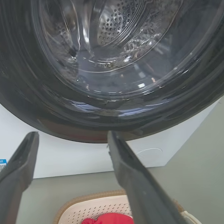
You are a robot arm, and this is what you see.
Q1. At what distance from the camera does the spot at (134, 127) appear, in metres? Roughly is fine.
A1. 0.36 metres

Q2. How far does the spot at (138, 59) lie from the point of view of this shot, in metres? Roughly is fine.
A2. 0.35 metres

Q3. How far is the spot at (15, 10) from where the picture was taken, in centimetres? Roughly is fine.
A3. 19 centimetres

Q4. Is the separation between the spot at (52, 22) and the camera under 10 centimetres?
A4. no

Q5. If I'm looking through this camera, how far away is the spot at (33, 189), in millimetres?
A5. 451 millimetres

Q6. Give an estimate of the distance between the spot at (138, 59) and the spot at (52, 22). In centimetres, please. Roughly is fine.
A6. 18 centimetres

